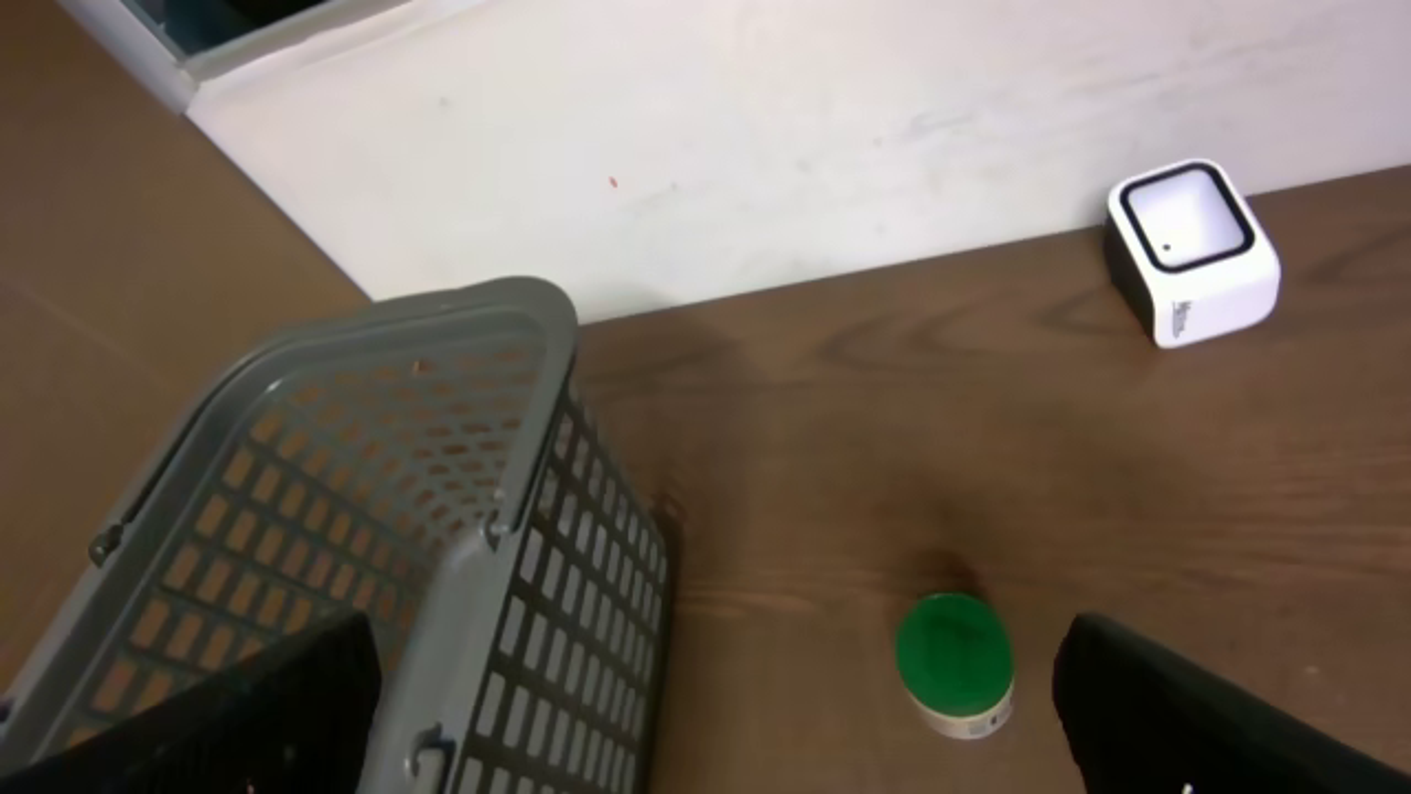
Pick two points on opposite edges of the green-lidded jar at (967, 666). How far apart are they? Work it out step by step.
True span: about 6.5 cm
Edges: (896, 666), (1013, 666)
Span in the image = 1013 - 896 = 117 px
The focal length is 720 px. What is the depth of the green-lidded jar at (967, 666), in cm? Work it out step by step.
Depth = focal length * true span / span in the image = 720 * 6.5 / 117 = 40.0 cm
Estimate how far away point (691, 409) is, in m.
0.694
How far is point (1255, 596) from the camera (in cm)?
44.5
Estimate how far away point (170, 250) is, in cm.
61.7
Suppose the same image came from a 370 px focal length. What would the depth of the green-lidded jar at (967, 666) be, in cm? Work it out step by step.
Depth = focal length * true span / span in the image = 370 * 6.5 / 117 = 20.6 cm
